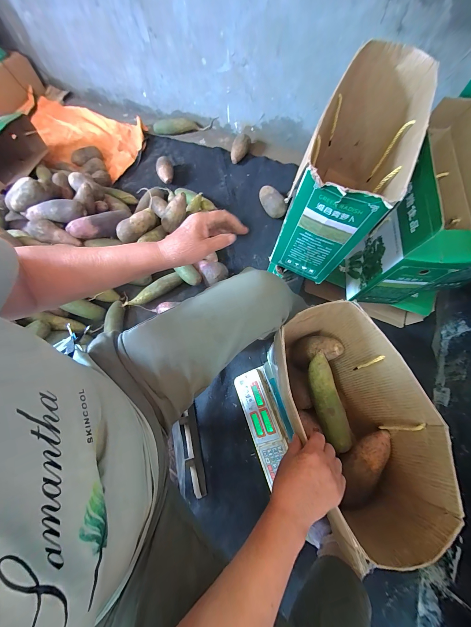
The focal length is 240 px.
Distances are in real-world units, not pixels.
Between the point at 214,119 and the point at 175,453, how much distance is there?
4.387 feet

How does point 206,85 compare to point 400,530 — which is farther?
point 206,85

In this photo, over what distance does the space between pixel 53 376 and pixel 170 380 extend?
0.556ft

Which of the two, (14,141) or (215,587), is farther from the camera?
(14,141)

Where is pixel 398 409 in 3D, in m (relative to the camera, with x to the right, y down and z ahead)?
(0.301, 0.177, 0.437)

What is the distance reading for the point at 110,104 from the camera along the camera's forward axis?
1.230 metres

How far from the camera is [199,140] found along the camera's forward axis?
1.149 meters

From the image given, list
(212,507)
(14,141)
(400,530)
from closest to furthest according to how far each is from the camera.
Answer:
(400,530), (212,507), (14,141)

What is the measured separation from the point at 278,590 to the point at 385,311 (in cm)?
76.6

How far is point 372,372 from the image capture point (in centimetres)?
47.7

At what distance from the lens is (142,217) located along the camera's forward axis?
793mm

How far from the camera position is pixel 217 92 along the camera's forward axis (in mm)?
1012

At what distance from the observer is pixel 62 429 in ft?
0.680

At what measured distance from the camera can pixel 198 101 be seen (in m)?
1.063

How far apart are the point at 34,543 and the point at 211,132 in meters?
1.418

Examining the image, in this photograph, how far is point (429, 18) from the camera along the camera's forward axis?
2.076 feet

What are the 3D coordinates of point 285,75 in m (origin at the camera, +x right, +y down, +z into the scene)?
(0.185, -0.881, 0.875)

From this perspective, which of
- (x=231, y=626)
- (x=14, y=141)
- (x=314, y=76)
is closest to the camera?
(x=231, y=626)

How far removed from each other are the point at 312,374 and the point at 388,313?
1.493 feet

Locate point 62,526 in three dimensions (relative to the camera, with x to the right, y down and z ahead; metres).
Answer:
(-0.137, 0.169, 0.187)

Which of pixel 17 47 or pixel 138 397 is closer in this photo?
pixel 138 397

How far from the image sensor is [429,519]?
33.9cm

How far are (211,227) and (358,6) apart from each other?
2.900 feet
